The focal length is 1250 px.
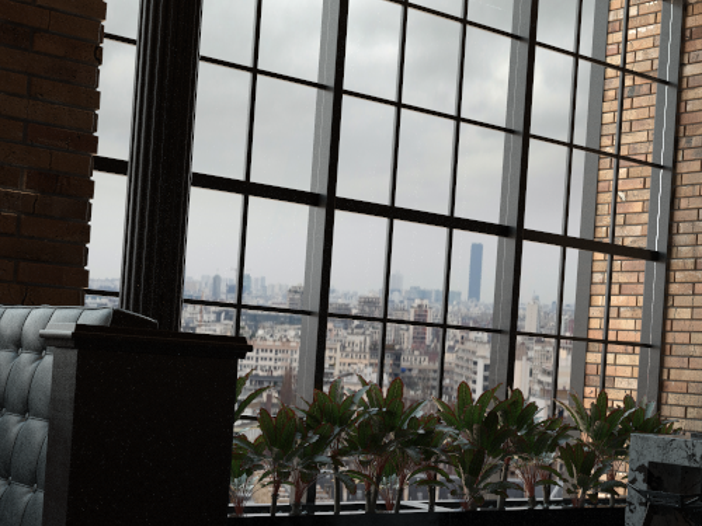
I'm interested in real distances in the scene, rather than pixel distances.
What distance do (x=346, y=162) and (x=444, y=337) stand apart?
1.05 meters

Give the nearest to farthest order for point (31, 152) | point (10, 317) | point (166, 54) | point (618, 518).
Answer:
1. point (10, 317)
2. point (166, 54)
3. point (31, 152)
4. point (618, 518)

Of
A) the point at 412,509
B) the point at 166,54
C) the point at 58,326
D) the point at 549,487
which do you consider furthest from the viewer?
the point at 549,487

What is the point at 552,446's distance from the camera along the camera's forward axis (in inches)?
252

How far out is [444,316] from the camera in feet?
21.0

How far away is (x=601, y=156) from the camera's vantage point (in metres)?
7.12

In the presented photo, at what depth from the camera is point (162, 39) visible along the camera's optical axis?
4.05 meters

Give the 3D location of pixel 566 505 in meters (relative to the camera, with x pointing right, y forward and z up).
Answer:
(1.15, 6.53, -1.30)

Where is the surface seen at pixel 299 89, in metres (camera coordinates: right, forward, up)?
(-0.24, 5.92, 0.81)

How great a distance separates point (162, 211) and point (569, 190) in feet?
11.4

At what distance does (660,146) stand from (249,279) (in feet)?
9.75

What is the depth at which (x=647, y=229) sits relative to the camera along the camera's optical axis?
24.1 feet

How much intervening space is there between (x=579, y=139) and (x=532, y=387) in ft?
4.69

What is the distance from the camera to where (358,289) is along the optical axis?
6.09 m

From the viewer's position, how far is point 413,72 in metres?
6.33

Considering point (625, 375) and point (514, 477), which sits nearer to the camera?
point (514, 477)

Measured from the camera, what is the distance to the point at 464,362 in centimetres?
648

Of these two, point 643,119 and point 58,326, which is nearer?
point 58,326

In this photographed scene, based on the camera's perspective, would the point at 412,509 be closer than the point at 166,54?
No

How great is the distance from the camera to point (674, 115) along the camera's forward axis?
291 inches

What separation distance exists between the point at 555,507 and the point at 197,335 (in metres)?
3.48

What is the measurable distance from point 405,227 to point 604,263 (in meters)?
1.47

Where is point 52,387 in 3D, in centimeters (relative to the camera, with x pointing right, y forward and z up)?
(-71, 301, -30)
